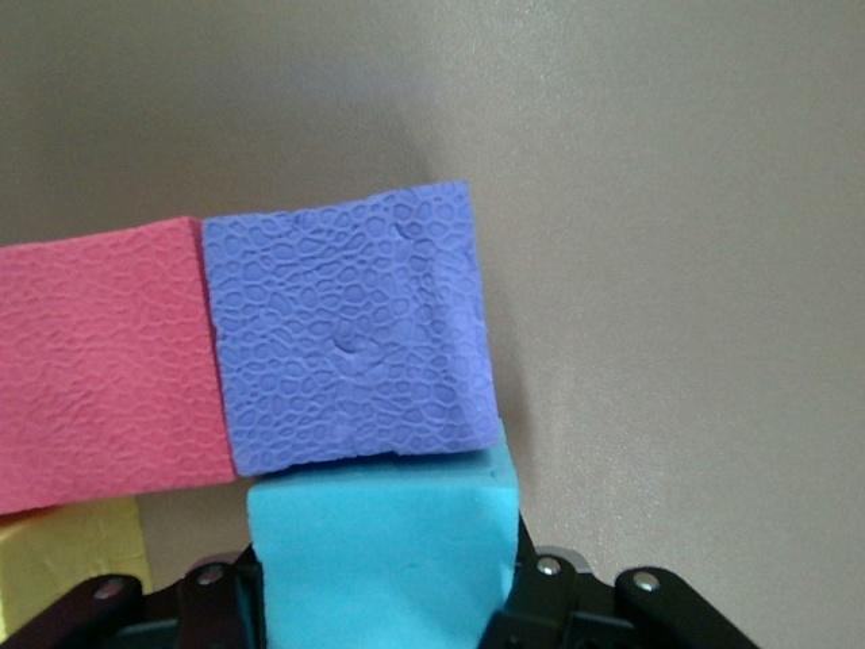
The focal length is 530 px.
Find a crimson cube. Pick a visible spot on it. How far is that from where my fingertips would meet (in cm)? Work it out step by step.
Where the fingertips would meet: at (401, 517), depth ≈ 16.4 cm
Crimson cube: at (102, 367), depth ≈ 10.9 cm
Forward = object depth − fingertip depth = 10.9 − 16.4 = -5.5 cm
Right of the fingertips ≈ -6.0 cm
Down from the fingertips ≈ -5.1 cm
Total distance = √(forward² + right² + down²) = √((-5.5)² + (-6.0)² + (-5.1)²) = 9.6 cm
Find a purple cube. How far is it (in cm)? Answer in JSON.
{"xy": [353, 331], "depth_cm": 11.0}
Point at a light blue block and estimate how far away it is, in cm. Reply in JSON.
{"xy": [385, 548], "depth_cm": 11.1}
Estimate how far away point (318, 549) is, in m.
0.111
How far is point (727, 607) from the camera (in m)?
0.171
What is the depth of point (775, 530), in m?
0.170
